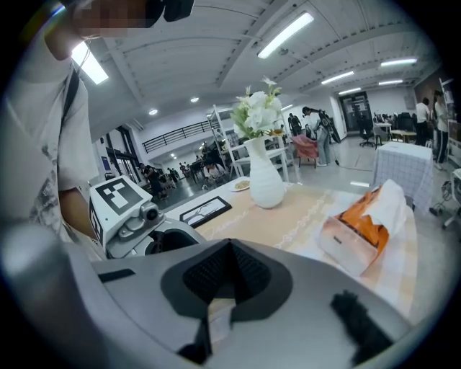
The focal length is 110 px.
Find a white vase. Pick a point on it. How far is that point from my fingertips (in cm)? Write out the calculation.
Where the fingertips would meet: pixel (225, 236), depth ~ 10.7 cm
White vase: pixel (266, 184), depth ~ 28.5 cm
Forward = object depth - fingertip depth = 28.5 - 10.7 = 17.8 cm
Right of the fingertips ~ 10.0 cm
Down from the fingertips ~ -5.7 cm
Straight-line distance = sqrt(forward**2 + right**2 + down**2) = sqrt(17.8**2 + 10.0**2 + (-5.7)**2) = 21.2 cm
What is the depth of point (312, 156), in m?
2.396
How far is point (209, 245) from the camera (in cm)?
9.5
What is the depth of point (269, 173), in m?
0.281
